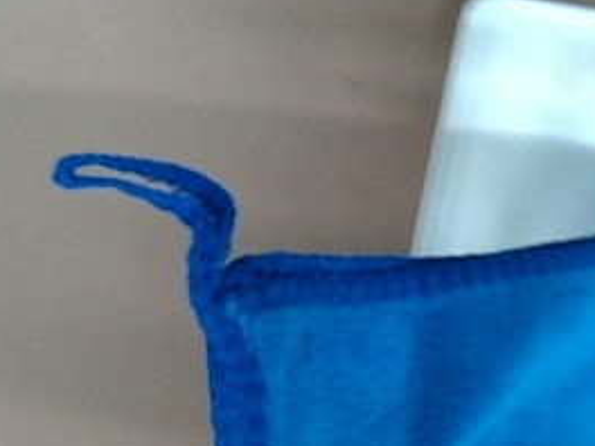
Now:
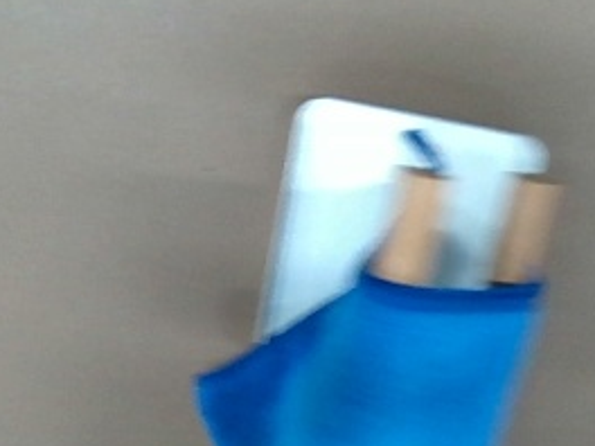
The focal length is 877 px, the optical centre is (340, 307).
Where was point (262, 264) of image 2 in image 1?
[423, 190]
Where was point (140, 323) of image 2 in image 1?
hidden
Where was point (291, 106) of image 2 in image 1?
[454, 2]
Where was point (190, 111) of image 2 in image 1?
[342, 10]
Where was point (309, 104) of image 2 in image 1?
out of view
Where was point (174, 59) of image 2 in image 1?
out of view
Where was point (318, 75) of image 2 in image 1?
out of view
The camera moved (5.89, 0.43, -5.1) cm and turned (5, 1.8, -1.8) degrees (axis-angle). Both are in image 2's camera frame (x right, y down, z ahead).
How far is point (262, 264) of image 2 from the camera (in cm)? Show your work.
In image 1: (423, 190)
Lens distortion: small
Without the rotation = (423, 190) rotated by (-5, -1.8, 1.8) degrees = (397, 270)
Shift in x = 397 - 262 = 135 px
Pixels from centre = 397 - 340 = 57 px
Depth = (focal length · move right - pixels from centre · move ahead) / shift = (877 · 5.89 - 57 · (-5.1)) / 135 = (5165.53 - (-290.7)) / 135 = 5456.23 / 135 = 40.4 cm
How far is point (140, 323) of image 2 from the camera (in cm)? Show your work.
In image 1: hidden, so can't triangulate
Depth by eye ≈ 41.0 cm
